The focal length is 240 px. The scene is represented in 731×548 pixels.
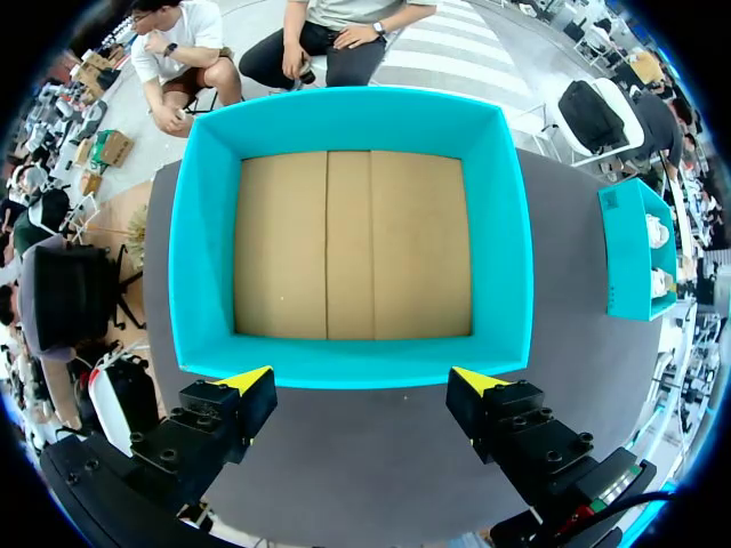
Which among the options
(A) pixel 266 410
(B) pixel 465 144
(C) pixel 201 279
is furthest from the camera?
(B) pixel 465 144

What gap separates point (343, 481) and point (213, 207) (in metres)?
0.51

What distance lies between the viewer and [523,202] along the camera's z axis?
19.9 centimetres

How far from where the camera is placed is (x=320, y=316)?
330 millimetres

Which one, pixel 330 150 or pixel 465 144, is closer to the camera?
pixel 465 144

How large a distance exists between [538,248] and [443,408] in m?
0.32

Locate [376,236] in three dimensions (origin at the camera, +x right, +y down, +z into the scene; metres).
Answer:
(0.018, -0.059, 0.331)

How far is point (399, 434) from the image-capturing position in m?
0.34

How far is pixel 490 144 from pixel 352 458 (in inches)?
20.57

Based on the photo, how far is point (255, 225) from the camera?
1.078ft

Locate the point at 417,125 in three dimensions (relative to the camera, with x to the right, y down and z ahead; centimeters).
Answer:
(6.9, -19.7, 25.7)

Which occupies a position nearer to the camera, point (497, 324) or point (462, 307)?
point (497, 324)

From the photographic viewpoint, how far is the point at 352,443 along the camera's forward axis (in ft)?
1.11

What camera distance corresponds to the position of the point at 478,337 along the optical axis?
315 millimetres

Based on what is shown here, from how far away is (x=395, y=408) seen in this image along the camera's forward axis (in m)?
0.34

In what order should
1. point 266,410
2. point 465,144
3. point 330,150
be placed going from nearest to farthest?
point 266,410 < point 465,144 < point 330,150

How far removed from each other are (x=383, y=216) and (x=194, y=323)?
0.930 feet

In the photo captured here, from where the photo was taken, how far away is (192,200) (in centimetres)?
22.1

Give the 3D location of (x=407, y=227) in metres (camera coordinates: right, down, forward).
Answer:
(0.062, -0.074, 0.332)

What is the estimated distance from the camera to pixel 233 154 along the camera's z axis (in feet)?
0.98

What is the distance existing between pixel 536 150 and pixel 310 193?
1634 mm

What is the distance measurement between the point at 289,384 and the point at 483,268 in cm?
27.3
